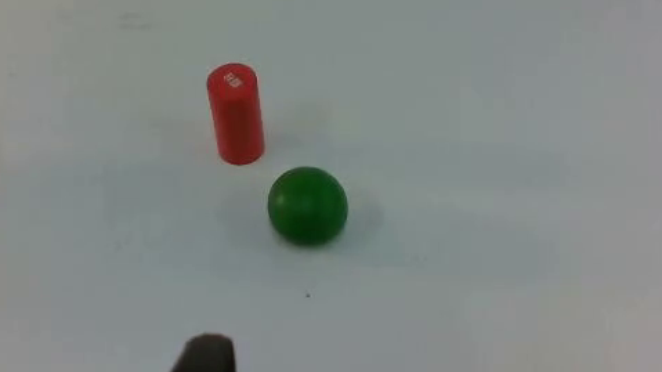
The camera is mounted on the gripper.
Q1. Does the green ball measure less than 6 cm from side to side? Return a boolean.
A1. true

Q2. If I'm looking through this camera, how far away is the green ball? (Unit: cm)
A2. 44 cm

